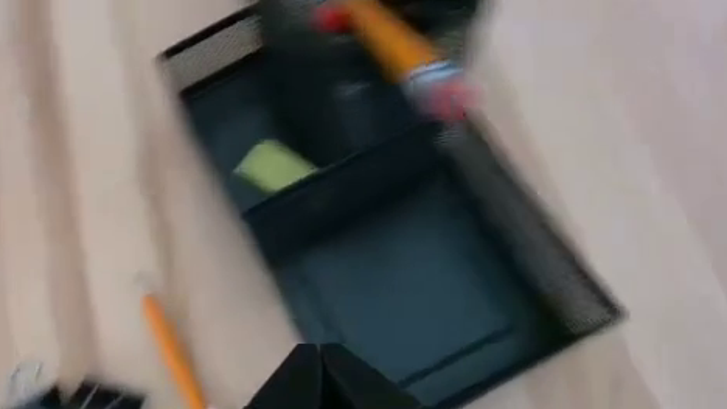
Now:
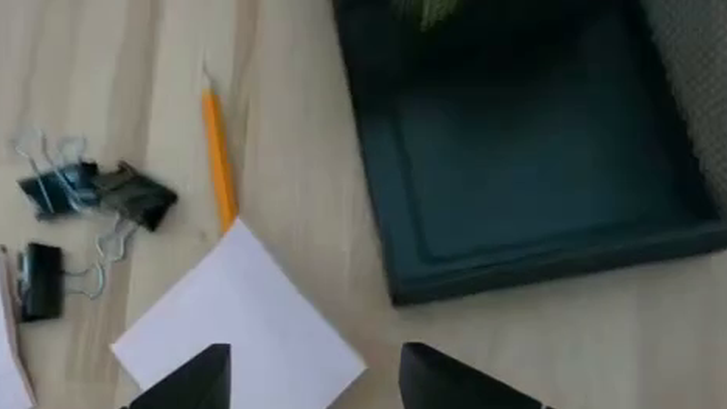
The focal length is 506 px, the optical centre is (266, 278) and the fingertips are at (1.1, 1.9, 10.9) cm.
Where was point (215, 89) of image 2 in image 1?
[151, 293]
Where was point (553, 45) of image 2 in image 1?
[406, 204]
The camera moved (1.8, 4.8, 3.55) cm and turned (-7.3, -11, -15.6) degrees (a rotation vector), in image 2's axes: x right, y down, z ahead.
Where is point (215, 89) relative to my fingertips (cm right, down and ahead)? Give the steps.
Same point in image 1: (151, 293)
Lens distortion: small
With the camera's turn undone = (151, 293) rotated by (7.3, 11, 15.6) degrees = (257, 211)
Parallax in y = 211 - 89 = 122 px
Pixels from centre = 211 - 278 = -67 px
Depth = (focal length · move down - pixels from centre · move ahead) / parallax = (506 · 4.8 - (-67) · 3.55) / 122 = (2428.8 - (-237.85)) / 122 = 2666.65 / 122 = 21.9 cm
Right of the camera = (x - centre x) · depth / focal length = (215 - 266) · 21.9 / 506 = -2.2 cm
Down from the camera = (y - centre y) · depth / focal length = (89 - 278) · 21.9 / 506 = -8.2 cm
From the fingertips = (right, down, depth) - fingertips = (-2.2, -8.2, 21.9) - (1.1, 1.9, 10.9) = (-3.3, -10.1, 11.0) cm
Between the fingers? no
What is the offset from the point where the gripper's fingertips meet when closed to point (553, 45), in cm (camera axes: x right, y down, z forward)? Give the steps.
Same point in image 1: (406, 204)
Lens distortion: small
With the camera's turn undone = (406, 204) rotated by (7.3, 11, 15.6) degrees = (548, 188)
Parallax in y = 188 - 45 = 143 px
Pixels from centre = 188 - 278 = -90 px
Depth = (focal length · move down - pixels from centre · move ahead) / parallax = (506 · 4.8 - (-90) · 3.55) / 143 = (2428.8 - (-319.5)) / 143 = 2748.3 / 143 = 19.2 cm
Right of the camera = (x - centre x) · depth / focal length = (553 - 266) · 19.2 / 506 = 10.9 cm
Down from the camera = (y - centre y) · depth / focal length = (45 - 278) · 19.2 / 506 = -8.8 cm
From the fingertips = (right, down, depth) - fingertips = (10.9, -8.8, 19.2) - (1.1, 1.9, 10.9) = (9.8, -10.7, 8.3) cm
Between the fingers? no
